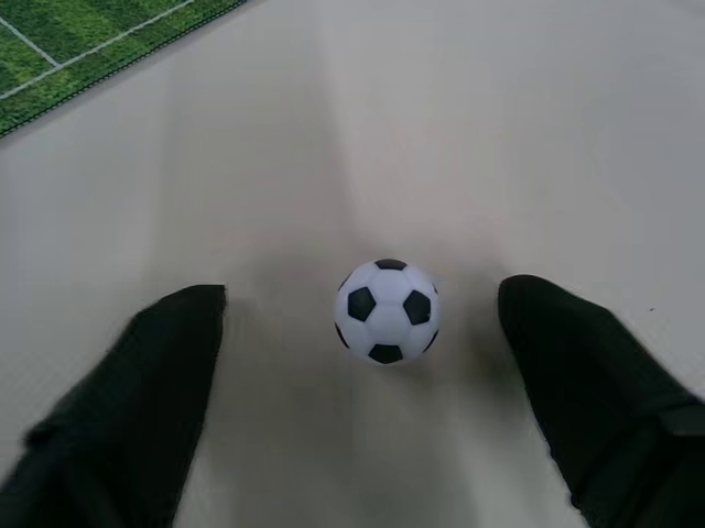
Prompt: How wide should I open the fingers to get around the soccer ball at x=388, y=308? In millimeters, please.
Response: 21 millimeters

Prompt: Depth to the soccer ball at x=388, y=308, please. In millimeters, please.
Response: It's about 82 millimeters away.

